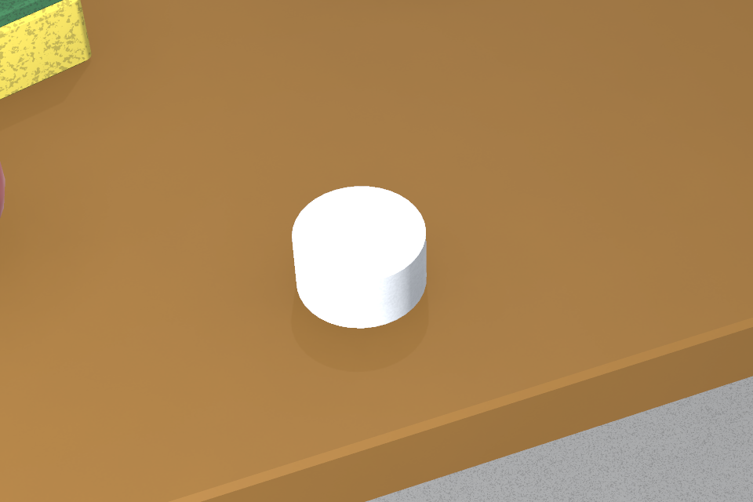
1. Please report the distance between the lens and the cap at (360, 256).
0.492 m
2. Distance of the spot at pixel (658, 269) from camera < 0.2 m?
no
3. How much distance separates the camera from the spot at pixel (358, 159)?
0.553 m
4. What's the distance to the spot at pixel (403, 239) from the camera position?
0.496 m
5. Give me the range from the camera to the spot at pixel (1, 56).
0.567 m
